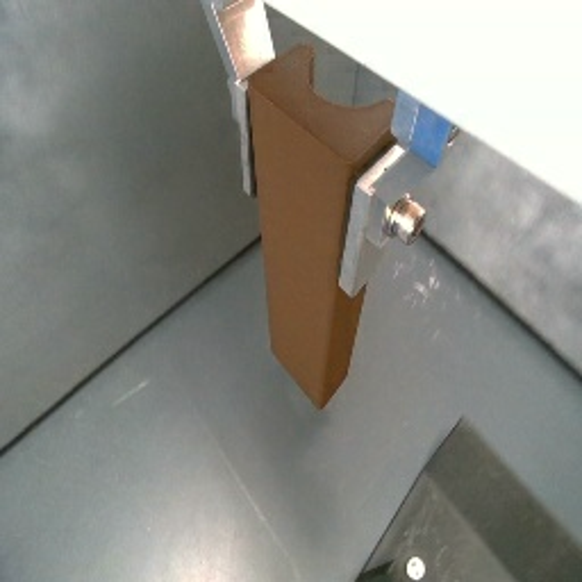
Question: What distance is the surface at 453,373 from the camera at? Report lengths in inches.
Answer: 11.7 in

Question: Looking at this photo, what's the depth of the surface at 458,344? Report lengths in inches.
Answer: 12.2 in

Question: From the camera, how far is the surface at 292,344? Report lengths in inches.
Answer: 8.2 in

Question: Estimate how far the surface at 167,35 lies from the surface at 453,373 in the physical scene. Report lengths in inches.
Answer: 12.3 in

